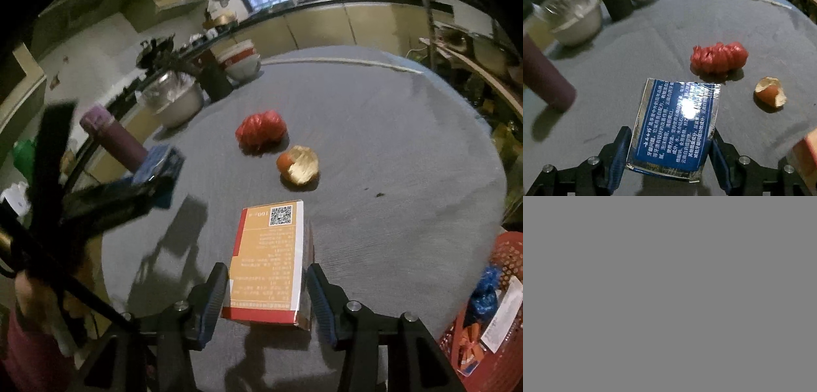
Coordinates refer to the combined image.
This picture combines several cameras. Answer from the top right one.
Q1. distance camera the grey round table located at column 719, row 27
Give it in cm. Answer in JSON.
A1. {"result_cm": 31.6}

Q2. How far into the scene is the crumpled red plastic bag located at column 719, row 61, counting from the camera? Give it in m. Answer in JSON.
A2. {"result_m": 0.218}

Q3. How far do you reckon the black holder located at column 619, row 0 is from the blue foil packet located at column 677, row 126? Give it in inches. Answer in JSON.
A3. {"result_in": 15.9}

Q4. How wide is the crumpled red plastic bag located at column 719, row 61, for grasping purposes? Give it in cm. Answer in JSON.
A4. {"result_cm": 4.7}

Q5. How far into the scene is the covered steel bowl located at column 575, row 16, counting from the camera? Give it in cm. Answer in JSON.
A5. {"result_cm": 31.5}

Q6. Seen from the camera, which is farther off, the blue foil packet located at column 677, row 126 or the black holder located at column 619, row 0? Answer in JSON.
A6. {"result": "black holder"}

